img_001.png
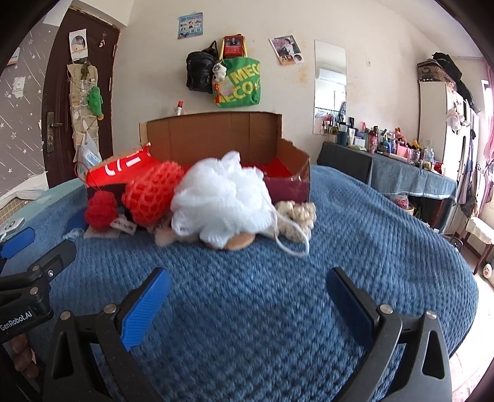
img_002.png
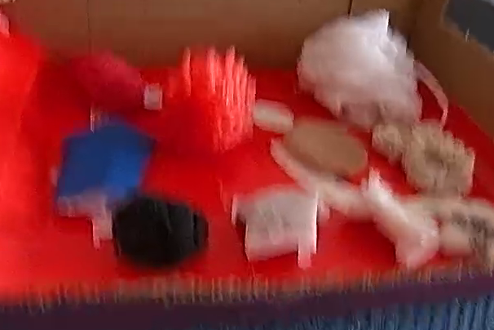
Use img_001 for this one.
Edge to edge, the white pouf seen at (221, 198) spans 8.5 cm.
